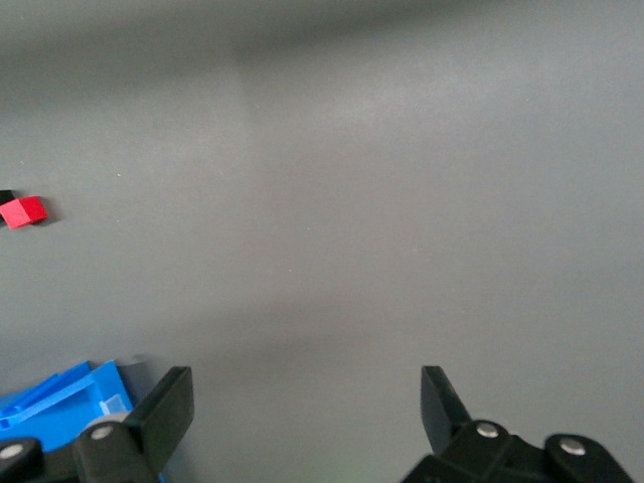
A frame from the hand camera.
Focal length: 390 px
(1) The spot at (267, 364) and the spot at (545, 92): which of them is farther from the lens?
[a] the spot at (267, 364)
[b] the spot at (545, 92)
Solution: [a]
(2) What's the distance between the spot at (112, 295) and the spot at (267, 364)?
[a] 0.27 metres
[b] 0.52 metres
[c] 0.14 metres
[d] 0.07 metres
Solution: [a]
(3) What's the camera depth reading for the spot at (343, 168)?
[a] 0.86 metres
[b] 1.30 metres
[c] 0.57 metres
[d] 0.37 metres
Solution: [c]
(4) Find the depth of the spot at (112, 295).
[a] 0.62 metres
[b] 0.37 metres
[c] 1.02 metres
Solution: [a]
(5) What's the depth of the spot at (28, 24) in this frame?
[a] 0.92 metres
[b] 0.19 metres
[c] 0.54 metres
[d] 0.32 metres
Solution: [c]
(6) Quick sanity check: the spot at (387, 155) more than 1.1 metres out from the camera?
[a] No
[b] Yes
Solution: [a]
